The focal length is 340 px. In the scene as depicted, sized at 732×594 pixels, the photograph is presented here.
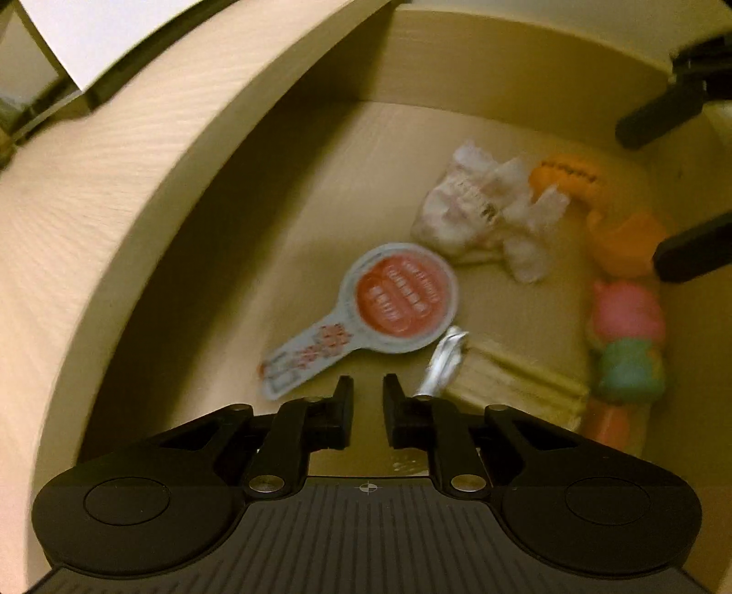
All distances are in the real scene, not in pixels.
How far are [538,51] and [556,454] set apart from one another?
0.881ft

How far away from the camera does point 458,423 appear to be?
82mm

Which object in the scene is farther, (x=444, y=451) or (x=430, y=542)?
(x=444, y=451)

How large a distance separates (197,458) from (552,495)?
0.238ft

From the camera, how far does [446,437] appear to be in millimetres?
77

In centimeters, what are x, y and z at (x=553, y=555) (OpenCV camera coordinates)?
(3.0, 4.1, 3.8)

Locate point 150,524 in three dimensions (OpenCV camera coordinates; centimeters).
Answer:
(-3.9, 4.0, 4.3)

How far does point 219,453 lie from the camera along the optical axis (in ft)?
0.219

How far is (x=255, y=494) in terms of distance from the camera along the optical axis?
0.057 metres

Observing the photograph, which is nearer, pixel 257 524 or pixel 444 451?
pixel 257 524

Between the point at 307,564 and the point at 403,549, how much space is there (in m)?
0.015

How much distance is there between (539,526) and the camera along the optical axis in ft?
0.145

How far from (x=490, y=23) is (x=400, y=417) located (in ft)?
0.896

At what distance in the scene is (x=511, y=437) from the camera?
0.072 m

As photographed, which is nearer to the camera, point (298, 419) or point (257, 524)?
point (257, 524)

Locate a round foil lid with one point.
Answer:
(389,302)

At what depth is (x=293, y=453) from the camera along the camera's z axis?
0.231 ft

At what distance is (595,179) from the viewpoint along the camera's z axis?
0.182m
